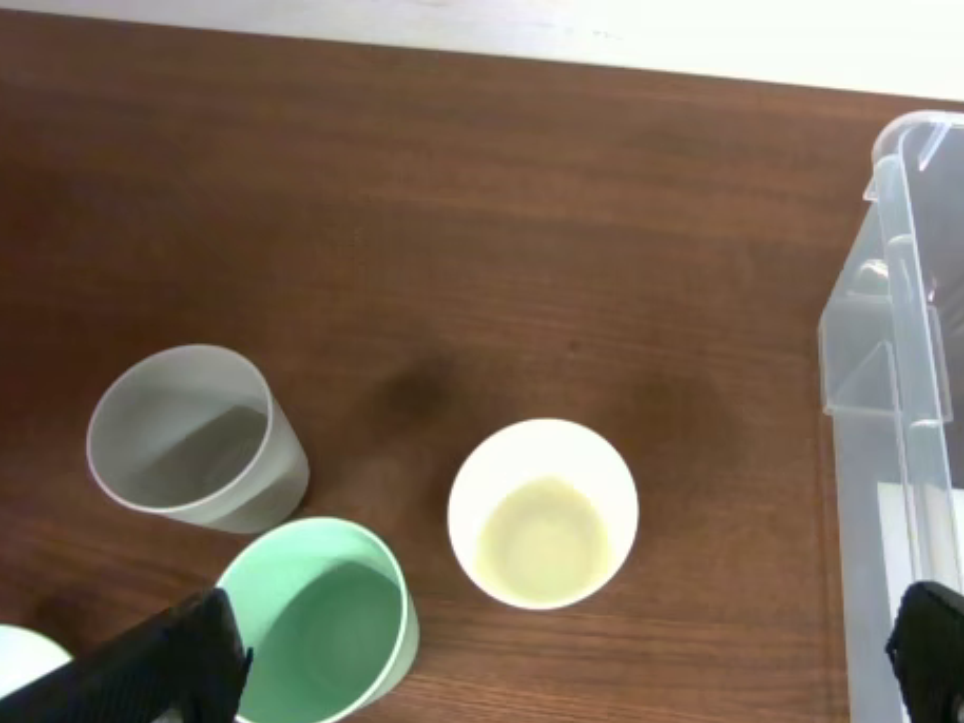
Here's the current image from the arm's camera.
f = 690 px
side offset from the fingertips to the green cup at (321, 629): 12.2cm to the left
lateral correction for the grey cup at (184, 439): 19.8cm to the left
the green cup at (321, 629) offset from fingertips along pointing direction: 17.3cm
the grey cup at (184, 439) forward distance from tips along the tool axis: 22.6cm
